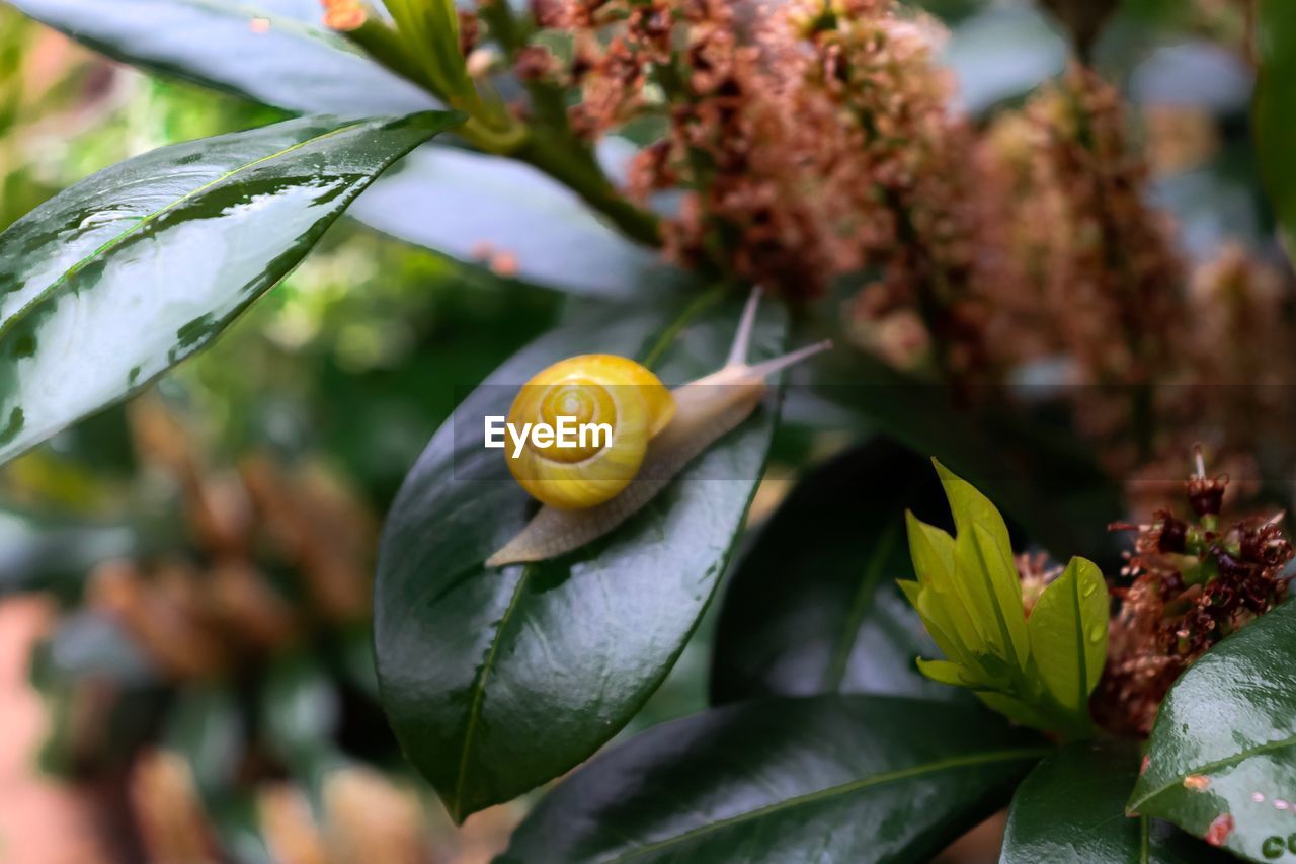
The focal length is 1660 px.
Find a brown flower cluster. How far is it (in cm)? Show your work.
Pixel: (1081, 240)
Edge pixels: (1050, 87), (1110, 383)
Apparent size = √((1110 - 1050)² + (383 - 87)²) = 302 px
True size ≈ 5.0 cm
Distance = focal length · true size / apparent size = 1660 · 5.0 / 302 = 27.5 cm
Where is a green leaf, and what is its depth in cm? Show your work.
Pixel: (565, 614)
Edge pixels: (425, 773), (729, 303)
Apparent size = √((729 - 425)² + (773 - 303)²) = 560 px
True size ≈ 6.8 cm
Distance = focal length · true size / apparent size = 1660 · 6.8 / 560 = 20.2 cm
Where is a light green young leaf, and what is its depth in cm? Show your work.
Pixel: (986, 566)
Edge pixels: (935, 460), (1023, 666)
Apparent size = √((1023 - 935)² + (666 - 460)²) = 224 px
True size ≈ 2.6 cm
Distance = focal length · true size / apparent size = 1660 · 2.6 / 224 = 19.3 cm
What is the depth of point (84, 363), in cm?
17.5
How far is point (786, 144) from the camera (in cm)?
23.6
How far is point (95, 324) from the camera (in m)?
0.18
